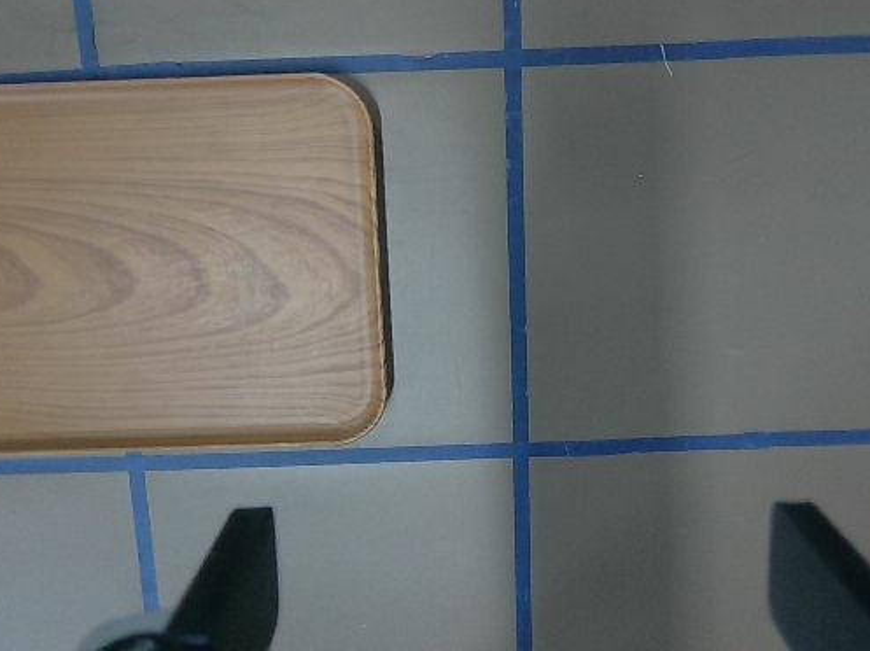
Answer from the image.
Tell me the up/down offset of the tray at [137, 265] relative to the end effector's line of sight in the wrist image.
up by 5 mm
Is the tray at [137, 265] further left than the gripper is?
yes
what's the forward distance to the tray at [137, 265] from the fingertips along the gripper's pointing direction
approx. 324 mm
